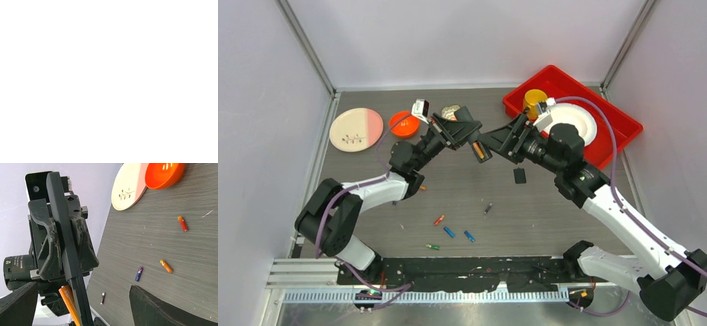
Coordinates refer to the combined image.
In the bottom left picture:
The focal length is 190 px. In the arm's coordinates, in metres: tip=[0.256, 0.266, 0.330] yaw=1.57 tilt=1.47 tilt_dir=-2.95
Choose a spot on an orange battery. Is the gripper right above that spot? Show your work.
Orange battery: pixel (69, 304)
Spot straight below the gripper: (83, 286)
Offset right in the image ≈ -0.022 m
Offset up in the image ≈ -0.010 m
Image right, in the arm's axes = (cos(yaw), sin(yaw)) = (cos(1.57), sin(1.57)) = (0.001, 1.000)
Image up, in the arm's axes = (-sin(yaw), cos(yaw)) = (-1.000, 0.001)
Move = offset right × image right + offset up × image up = -0.022 × (0.001, 1.000) + (-0.010) × (-1.000, 0.001) = (0.010, -0.022) m
Target = tip + move = (0.256, 0.266) + (0.010, -0.022) = (0.266, 0.244) m
Distance to move = √(0.010² + (-0.022)²) = 0.024 m
Lined up (within 0.02 m)? 0.024 ≥ 0.02, so no
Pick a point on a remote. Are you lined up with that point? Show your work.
Remote: pixel (69, 259)
Spot straight below the gripper: (83, 286)
Offset right in the image ≈ 0.004 m
Offset up in the image ≈ 0.018 m
Image right, in the arm's axes = (cos(yaw), sin(yaw)) = (cos(1.57), sin(1.57)) = (0.001, 1.000)
Image up, in the arm's axes = (-sin(yaw), cos(yaw)) = (-1.000, 0.001)
Move = offset right × image right + offset up × image up = 0.004 × (0.001, 1.000) + 0.018 × (-1.000, 0.001) = (-0.018, 0.004) m
Target = tip + move = (0.256, 0.266) + (-0.018, 0.004) = (0.238, 0.270) m
Distance to move = √((-0.018)² + 0.004²) = 0.018 m
Lined up (within 0.02 m)? 0.018 < 0.02, so yes
